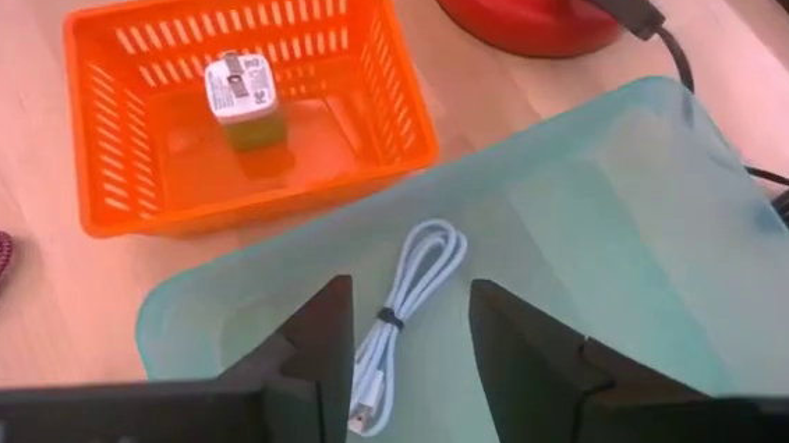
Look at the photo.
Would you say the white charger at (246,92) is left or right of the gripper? left
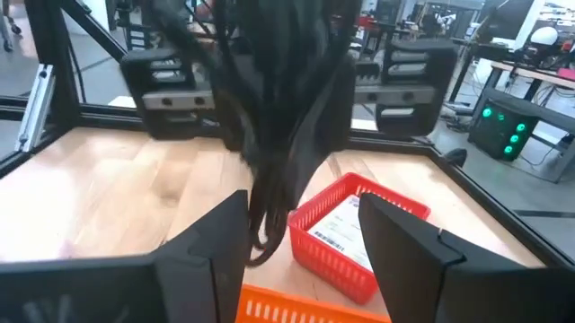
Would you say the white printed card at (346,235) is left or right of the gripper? right
